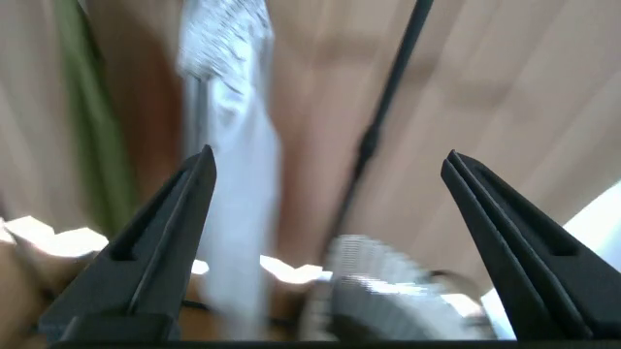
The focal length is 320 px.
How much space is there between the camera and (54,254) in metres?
1.00

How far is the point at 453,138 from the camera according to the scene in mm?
729

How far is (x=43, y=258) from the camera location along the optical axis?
98.2cm

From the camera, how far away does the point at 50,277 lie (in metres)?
0.96

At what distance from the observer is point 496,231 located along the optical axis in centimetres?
11.8

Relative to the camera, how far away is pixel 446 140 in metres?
0.73

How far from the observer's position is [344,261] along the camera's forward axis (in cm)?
79.9

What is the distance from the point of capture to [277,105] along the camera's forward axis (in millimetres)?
686
